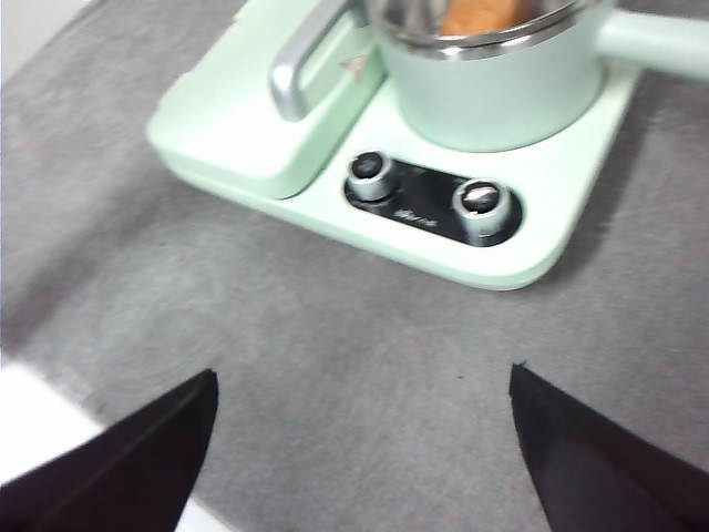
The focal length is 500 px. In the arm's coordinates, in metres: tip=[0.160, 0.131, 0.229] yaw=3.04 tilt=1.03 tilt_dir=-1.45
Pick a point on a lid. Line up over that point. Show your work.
Lid: pixel (476, 39)
Going straight down, the gripper lands at: (486, 519)
Gap right in the image ~ 0.045 m, ignoring height (the point only appears left of the landing spot because of the viewpoint)
Gap up in the image ~ 0.220 m
Image right, in the arm's axes = (cos(yaw), sin(yaw)) = (cos(3.04), sin(3.04)) = (-0.995, 0.101)
Image up, in the arm's axes = (-sin(yaw), cos(yaw)) = (-0.101, -0.995)
Move = gap right * image right + gap up * image up = 0.045 * (-0.995, 0.101) + 0.220 * (-0.101, -0.995) = (-0.067, -0.214) m
New position = tip + move = (0.160, 0.131) + (-0.067, -0.214) = (0.093, -0.083) m
Length of the move = sqrt((-0.067)**2 + (-0.214)**2) = 0.224 m
Lined up to begin with (within 0.02 m)? 0.224 >= 0.02, so no
